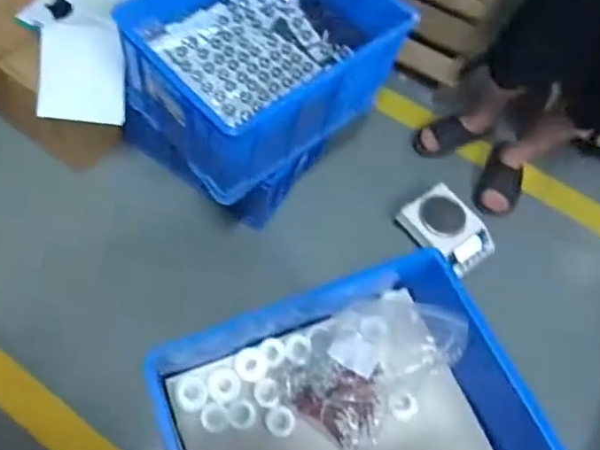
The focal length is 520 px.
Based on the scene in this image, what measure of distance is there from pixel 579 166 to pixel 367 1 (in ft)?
3.08

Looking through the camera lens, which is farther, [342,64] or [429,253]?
[342,64]

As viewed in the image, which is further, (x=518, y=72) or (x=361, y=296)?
(x=518, y=72)

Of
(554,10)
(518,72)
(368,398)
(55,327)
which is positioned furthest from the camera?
(55,327)

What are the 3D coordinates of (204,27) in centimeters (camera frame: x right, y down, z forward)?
(-23.1, -46.5, 117.7)

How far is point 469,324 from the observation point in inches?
35.59

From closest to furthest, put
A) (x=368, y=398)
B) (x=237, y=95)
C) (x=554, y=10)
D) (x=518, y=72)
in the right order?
(x=368, y=398) → (x=237, y=95) → (x=554, y=10) → (x=518, y=72)

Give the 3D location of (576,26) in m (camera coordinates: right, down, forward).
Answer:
(0.707, -0.525, 1.466)

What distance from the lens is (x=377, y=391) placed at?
97.6 centimetres

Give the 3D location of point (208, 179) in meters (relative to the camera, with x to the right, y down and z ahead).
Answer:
(-0.225, -0.110, 1.213)

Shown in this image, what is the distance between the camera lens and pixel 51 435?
6.065 feet

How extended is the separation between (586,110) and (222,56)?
101.1cm

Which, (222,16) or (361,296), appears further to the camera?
(222,16)

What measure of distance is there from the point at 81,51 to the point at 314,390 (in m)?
0.99

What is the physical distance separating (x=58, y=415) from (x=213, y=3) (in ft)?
5.24

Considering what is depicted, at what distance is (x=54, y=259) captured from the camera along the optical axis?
6.335 ft

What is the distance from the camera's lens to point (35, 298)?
189.9 centimetres

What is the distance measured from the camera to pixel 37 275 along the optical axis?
1.91m

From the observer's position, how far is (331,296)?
990 mm

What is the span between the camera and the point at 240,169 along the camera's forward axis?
118.0cm

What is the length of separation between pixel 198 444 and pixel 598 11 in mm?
1394

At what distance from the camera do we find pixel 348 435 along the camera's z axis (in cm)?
92.9

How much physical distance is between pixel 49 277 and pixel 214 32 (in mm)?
1280
